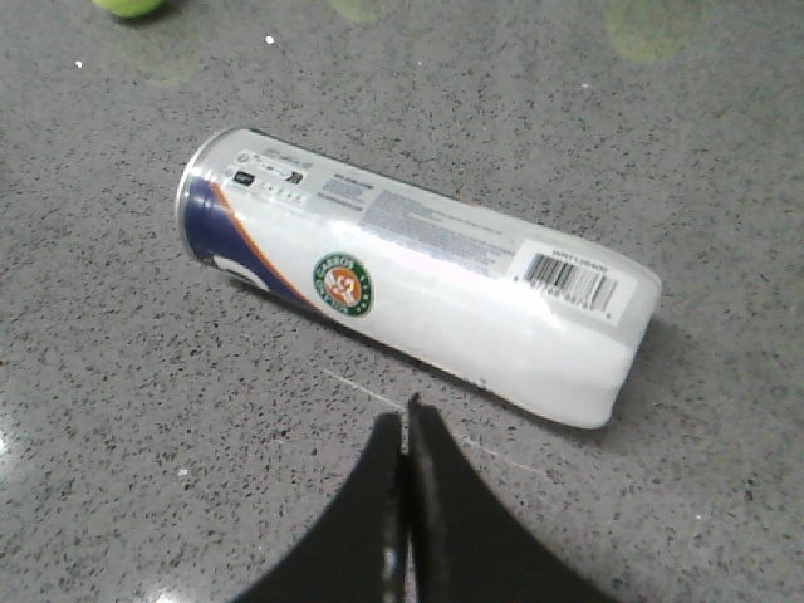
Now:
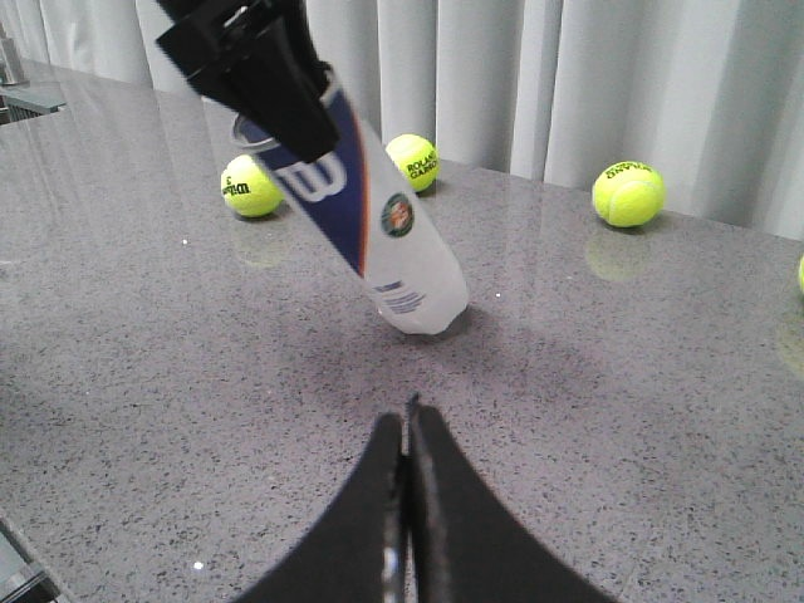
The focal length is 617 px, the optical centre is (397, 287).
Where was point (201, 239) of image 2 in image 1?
[69, 64]
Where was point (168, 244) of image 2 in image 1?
[26, 78]
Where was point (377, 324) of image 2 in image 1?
hidden
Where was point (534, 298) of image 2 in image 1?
[533, 129]
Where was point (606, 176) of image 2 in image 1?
out of view
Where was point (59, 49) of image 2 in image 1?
out of view
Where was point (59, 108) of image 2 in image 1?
out of view
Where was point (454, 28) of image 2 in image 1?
out of view
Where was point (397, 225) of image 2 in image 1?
moved
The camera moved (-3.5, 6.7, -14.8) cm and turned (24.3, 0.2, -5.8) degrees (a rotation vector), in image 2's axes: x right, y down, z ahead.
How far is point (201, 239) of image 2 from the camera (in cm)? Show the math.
In image 1: (69, 64)
Lens distortion: small
With the camera's turn undone = (69, 64) rotated by (-24.3, -0.2, 5.8) degrees = (98, 305)
Parallax in x = 98 - 201 = -103 px
Pixels from centre = 98 - 397 = -299 px
Depth = (focal length · move right - pixels from centre · move ahead) / parallax = (617 · (-3.5) - (-299) · (-14.8)) / (-103) = (-2159.5 - 4425.2) / (-103) = -6584.7 / (-103) = 63.9 cm
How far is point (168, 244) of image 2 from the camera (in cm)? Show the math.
In image 1: (26, 78)
Lens distortion: small
With the camera's turn undone = (26, 78) rotated by (-24.3, -0.2, 5.8) degrees = (54, 313)
Parallax in x = 54 - 168 = -114 px
Pixels from centre = 54 - 397 = -343 px
Depth = (focal length · move right - pixels from centre · move ahead) / parallax = (617 · (-3.5) - (-343) · (-14.8)) / (-114) = (-2159.5 - 5076.4) / (-114) = -7235.9 / (-114) = 63.5 cm
